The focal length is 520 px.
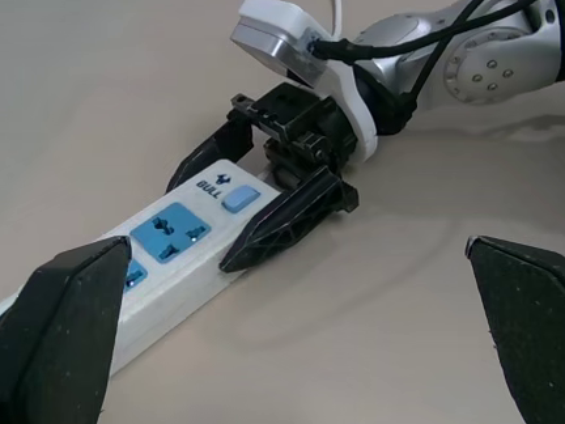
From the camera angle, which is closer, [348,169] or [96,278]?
[96,278]

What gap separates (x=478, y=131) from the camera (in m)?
0.380

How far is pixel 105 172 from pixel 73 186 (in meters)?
0.026

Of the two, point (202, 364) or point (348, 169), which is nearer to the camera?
point (202, 364)

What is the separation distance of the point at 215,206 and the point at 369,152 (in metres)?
0.098

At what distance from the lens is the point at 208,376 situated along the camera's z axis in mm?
262

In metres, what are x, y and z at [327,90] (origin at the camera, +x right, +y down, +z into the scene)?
(0.026, -0.070, 0.300)

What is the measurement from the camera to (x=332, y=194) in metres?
0.301

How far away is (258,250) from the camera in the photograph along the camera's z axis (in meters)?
0.284

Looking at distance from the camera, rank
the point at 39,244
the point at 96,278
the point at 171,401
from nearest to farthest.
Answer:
the point at 96,278, the point at 171,401, the point at 39,244

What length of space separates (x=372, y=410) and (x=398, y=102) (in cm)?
17.7

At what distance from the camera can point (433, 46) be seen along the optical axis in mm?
303

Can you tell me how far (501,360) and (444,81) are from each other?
0.258 metres

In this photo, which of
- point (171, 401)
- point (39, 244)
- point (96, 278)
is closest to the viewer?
point (96, 278)

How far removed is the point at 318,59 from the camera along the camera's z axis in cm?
28.1

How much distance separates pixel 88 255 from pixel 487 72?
0.289 m

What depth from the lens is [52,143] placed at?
0.419m

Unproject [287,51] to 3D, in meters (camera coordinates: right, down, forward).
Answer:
(0.002, -0.084, 0.272)

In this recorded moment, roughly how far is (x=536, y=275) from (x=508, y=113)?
0.344 m

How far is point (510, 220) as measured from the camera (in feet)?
1.046

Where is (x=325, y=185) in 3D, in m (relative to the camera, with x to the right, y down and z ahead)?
(0.024, -0.015, 0.295)

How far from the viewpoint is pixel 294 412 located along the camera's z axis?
24.6cm
